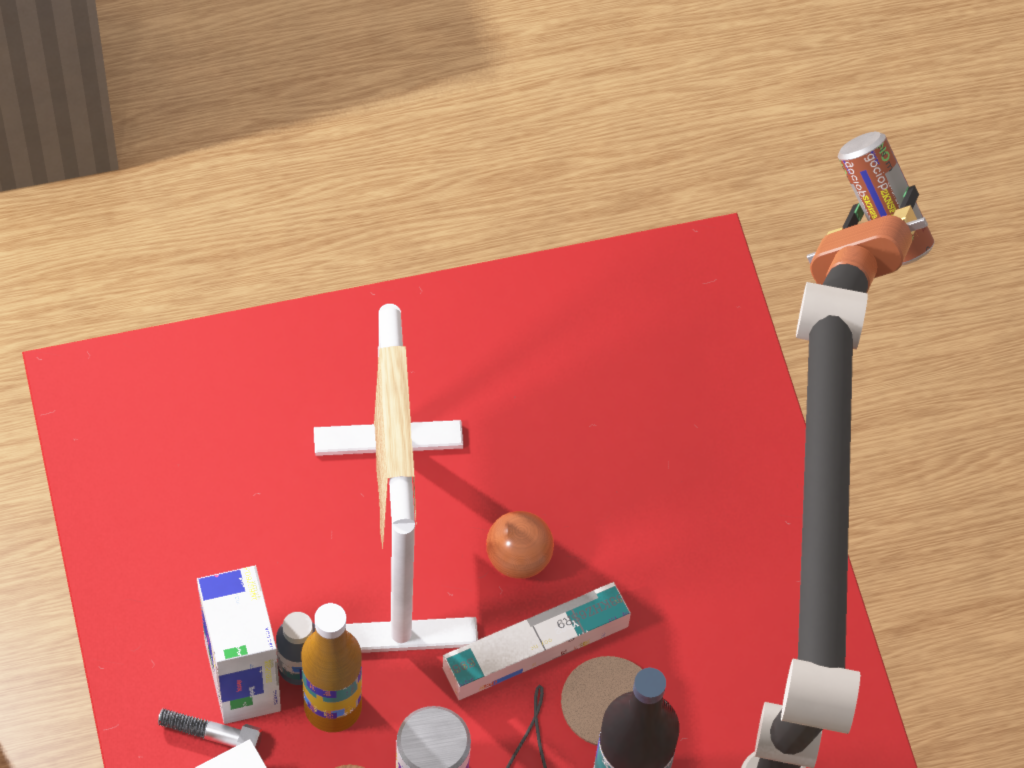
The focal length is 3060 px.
**Question:** Tell me the distance from the camera to the ball at (520, 544). Reply in plain English.
**Answer:** Depth: 3.20 meters.

**Question:** What is the distance between the camera and the box at (536, 640)? Reply in plain English.
**Answer:** 3.19 meters or so.

**Question:** Could you figure out which of the spot at pixel (89, 203) and the bolt at (210, 729) is farther away? Reply in plain English.
**Answer:** The spot at pixel (89, 203).

**Question:** How far is the spot at pixel (839, 402) away from the ball at (520, 544)? Reply in plain English.
**Answer:** Looks like 0.49 meters.

**Question:** When you look at this photo, can you tell me which of the two, the spot at pixel (838, 210) or the spot at pixel (538, 568), is positioned farther away from the camera that took it? Reply in plain English.
**Answer:** My answer is the spot at pixel (838, 210).

**Question:** Depth estimate for the spot at pixel (822, 313), please. Reply in plain English.
**Answer:** Looks like 2.91 meters.

**Question:** Is the bottle at (639, 726) more distant from the camera than 4 meters?
**Answer:** Nope.

